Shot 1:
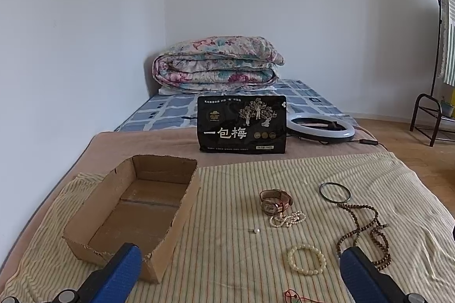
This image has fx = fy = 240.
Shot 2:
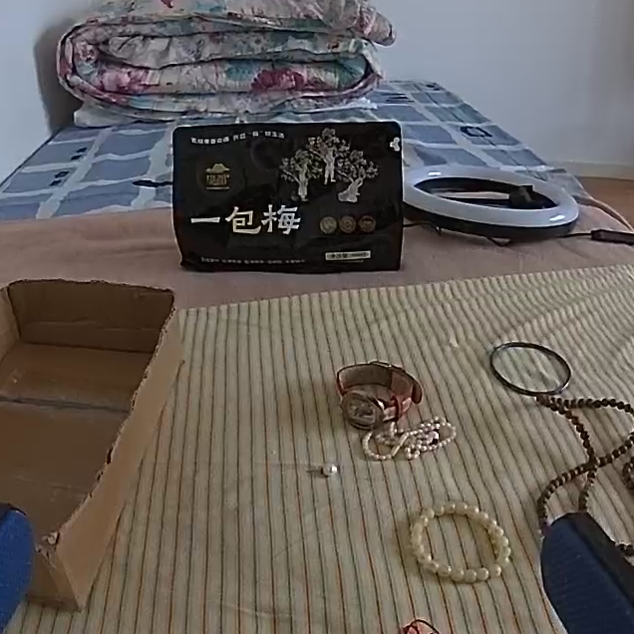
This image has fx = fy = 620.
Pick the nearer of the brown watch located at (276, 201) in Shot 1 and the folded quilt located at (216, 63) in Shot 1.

For the brown watch located at (276, 201) in Shot 1 versus the folded quilt located at (216, 63) in Shot 1, closer to the camera is the brown watch.

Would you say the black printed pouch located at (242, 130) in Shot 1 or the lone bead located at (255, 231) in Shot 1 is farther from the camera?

Seen from the camera, of the black printed pouch located at (242, 130) in Shot 1 and the lone bead located at (255, 231) in Shot 1 the further one is the black printed pouch.

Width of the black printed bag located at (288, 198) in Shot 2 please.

The black printed bag located at (288, 198) in Shot 2 measures 15.3 cm across.

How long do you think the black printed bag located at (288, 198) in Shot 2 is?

The overall length of the black printed bag located at (288, 198) in Shot 2 works out to 23.5 cm.

